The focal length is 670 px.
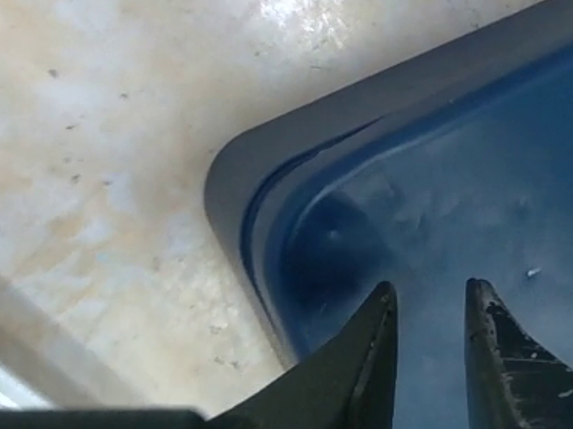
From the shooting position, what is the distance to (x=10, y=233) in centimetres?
20.2

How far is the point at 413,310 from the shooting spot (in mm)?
166

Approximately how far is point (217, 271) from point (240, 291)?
10 millimetres

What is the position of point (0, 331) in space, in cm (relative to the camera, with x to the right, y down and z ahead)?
(-7.7, 3.3, 20.7)

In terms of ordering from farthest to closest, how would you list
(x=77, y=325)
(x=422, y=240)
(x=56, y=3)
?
1. (x=77, y=325)
2. (x=56, y=3)
3. (x=422, y=240)

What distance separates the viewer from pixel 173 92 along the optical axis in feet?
0.67

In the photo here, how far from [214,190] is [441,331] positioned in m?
0.08

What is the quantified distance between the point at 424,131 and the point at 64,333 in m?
0.12

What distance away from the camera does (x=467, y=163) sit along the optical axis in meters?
0.16

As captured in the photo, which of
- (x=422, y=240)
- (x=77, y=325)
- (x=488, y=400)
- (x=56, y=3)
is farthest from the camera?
(x=77, y=325)

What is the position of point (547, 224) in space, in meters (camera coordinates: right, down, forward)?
(0.069, 0.003, 0.171)

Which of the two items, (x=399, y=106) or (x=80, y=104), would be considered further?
(x=80, y=104)

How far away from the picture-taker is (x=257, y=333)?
0.23 metres

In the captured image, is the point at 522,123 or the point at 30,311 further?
the point at 30,311

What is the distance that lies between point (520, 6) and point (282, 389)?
188mm

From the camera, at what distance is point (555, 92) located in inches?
6.49

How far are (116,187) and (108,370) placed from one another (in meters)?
0.06

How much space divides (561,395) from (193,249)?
0.15 meters

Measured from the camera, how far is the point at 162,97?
204 mm

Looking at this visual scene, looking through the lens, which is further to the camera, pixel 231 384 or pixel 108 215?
pixel 231 384

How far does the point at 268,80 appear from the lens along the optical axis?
210 millimetres

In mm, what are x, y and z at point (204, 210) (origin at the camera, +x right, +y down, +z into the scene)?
(-23, -1, 214)

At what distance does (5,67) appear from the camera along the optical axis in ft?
0.63
